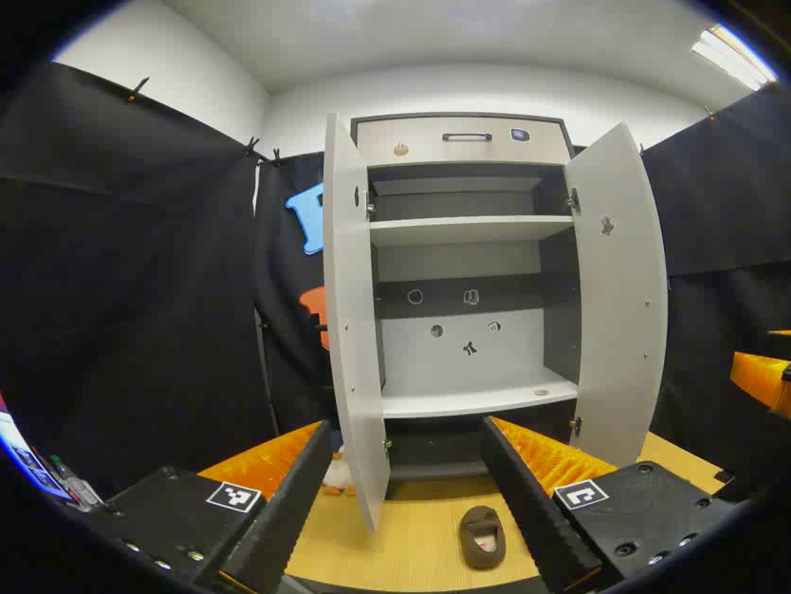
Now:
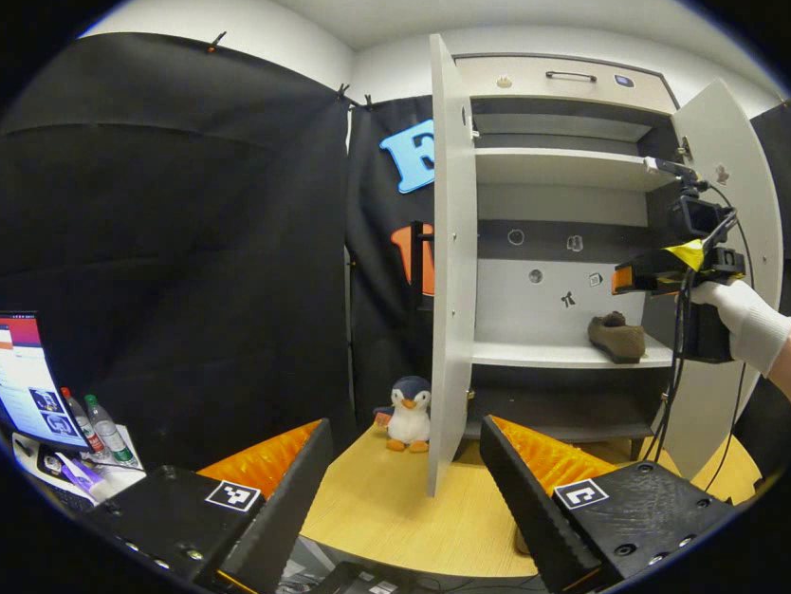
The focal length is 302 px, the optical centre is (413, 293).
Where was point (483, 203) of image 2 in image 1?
[380, 269]
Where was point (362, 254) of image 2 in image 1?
[272, 316]
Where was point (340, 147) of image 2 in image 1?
[247, 207]
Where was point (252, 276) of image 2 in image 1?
[171, 344]
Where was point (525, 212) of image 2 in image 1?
[422, 270]
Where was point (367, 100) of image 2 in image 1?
[275, 154]
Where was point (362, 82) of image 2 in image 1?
[273, 132]
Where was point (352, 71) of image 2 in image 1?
[265, 119]
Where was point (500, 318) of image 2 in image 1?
[406, 373]
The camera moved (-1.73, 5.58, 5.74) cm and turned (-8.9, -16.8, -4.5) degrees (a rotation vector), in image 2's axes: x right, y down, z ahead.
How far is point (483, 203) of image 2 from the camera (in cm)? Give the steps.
In image 1: (380, 269)
Lens distortion: too large to triangulate
Depth ≈ 78.7 cm
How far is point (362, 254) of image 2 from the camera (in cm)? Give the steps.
In image 1: (272, 316)
Lens distortion: too large to triangulate
Depth ≈ 113.3 cm
